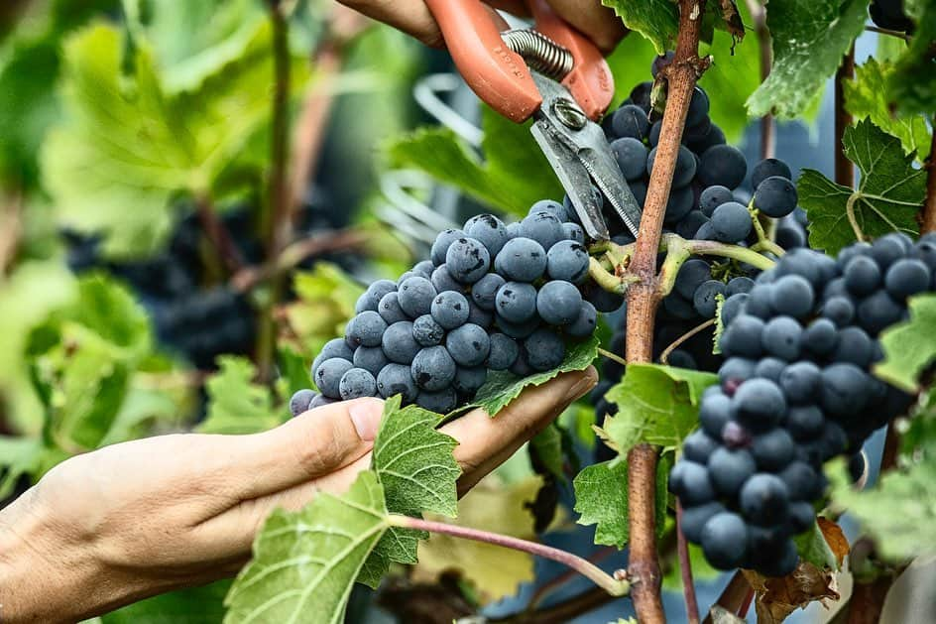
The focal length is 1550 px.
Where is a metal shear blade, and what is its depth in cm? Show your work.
Position in the image: (582, 160)
Endpoints: (534, 72), (636, 235)
Apparent size = √((636 - 534)² + (235 - 72)²) = 192 px
Physical size ≈ 6.2 cm
Distance = focal length · physical size / apparent size = 1550 · 6.2 / 192 = 50.1 cm
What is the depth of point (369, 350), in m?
0.488
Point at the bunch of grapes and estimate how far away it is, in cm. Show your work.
Position in the image: (794, 395)
Endpoints: (708, 559), (889, 234)
Apparent size = √((889 - 708)² + (559 - 234)²) = 372 px
Physical size ≈ 9.7 cm
Distance = focal length · physical size / apparent size = 1550 · 9.7 / 372 = 40.4 cm
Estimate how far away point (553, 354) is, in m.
0.482
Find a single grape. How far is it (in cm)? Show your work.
Position in the image: (725, 541)
Endpoints: (725, 512), (725, 568)
Apparent size = 568 - 512 = 56 px
Physical size ≈ 1.5 cm
Distance = focal length · physical size / apparent size = 1550 · 1.5 / 56 = 41.5 cm
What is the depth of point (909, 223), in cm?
48.7
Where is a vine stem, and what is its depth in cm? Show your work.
Position in the image: (524, 546)
Endpoints: (389, 514), (629, 583)
Apparent size = √((629 - 389)² + (583 - 514)²) = 250 px
Physical size ≈ 7.2 cm
Distance = focal length · physical size / apparent size = 1550 · 7.2 / 250 = 44.6 cm
